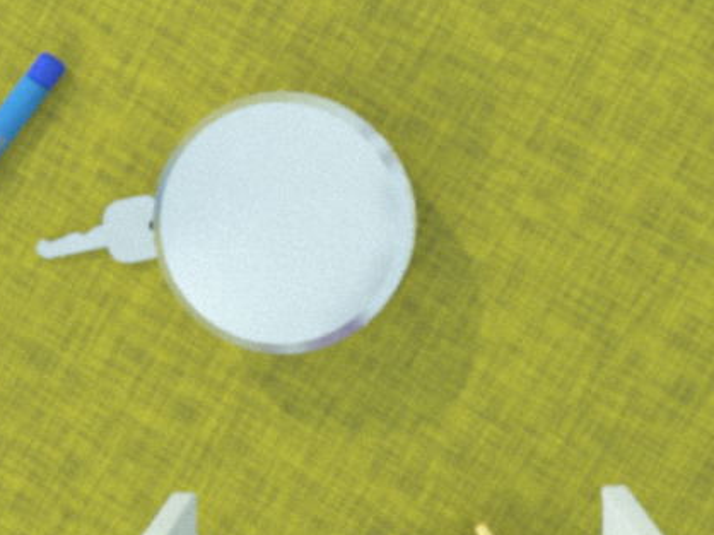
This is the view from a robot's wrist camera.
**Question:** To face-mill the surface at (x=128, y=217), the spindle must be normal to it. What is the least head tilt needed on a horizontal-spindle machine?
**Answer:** About 90 degrees

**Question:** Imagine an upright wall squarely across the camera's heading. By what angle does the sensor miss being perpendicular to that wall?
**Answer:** About 9 degrees

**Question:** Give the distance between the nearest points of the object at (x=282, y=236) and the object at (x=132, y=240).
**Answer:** About 0.2 inches

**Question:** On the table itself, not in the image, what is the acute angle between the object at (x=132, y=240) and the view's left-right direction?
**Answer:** About 12 degrees

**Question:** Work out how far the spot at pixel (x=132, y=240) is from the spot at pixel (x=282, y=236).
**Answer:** About 2.7 inches

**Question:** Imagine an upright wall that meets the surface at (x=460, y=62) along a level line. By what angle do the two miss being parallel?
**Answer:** About 90 degrees

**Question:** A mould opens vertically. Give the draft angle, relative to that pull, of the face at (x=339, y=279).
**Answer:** About 90 degrees

